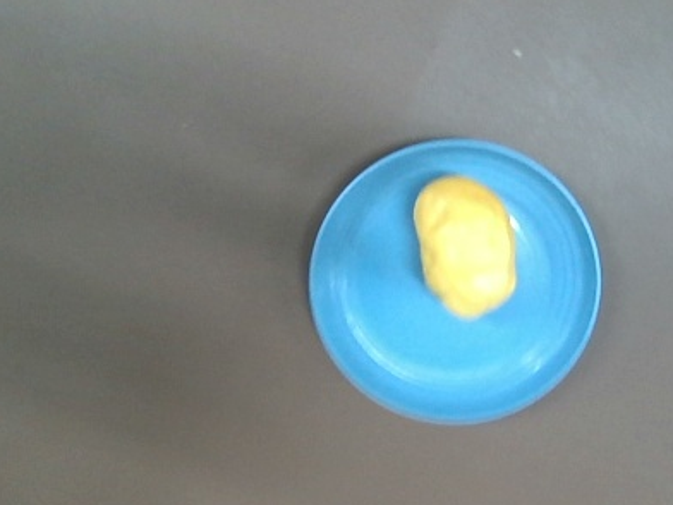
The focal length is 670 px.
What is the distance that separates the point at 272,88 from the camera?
1.521 feet

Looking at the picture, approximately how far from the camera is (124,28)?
0.474 m

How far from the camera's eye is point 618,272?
44.2 cm

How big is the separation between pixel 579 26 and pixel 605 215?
123 mm

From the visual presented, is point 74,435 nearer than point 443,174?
No

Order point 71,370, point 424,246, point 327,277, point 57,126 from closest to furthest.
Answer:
1. point 424,246
2. point 327,277
3. point 57,126
4. point 71,370

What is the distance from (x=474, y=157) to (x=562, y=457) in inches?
9.20

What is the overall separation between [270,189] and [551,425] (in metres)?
0.267

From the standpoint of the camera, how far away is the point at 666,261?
43.4 centimetres

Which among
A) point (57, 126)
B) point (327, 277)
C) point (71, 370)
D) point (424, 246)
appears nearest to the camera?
point (424, 246)

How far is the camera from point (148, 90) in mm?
480

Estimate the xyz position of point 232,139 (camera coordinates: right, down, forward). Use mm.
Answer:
(-70, -77, 476)

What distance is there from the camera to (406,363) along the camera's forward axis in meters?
0.475

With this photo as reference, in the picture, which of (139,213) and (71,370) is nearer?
(139,213)

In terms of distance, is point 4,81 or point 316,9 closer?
point 316,9

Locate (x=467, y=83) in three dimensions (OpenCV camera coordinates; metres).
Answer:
(0.087, -0.111, 0.438)

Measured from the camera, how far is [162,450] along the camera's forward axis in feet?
1.756

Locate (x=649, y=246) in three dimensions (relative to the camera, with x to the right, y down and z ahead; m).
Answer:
(0.214, -0.005, 0.435)

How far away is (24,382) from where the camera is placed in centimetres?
54.4

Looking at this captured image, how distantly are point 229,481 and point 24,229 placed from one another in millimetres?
246

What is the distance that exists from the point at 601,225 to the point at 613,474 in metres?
0.190

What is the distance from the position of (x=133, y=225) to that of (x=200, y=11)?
0.157 metres

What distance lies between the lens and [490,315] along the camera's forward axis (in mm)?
457
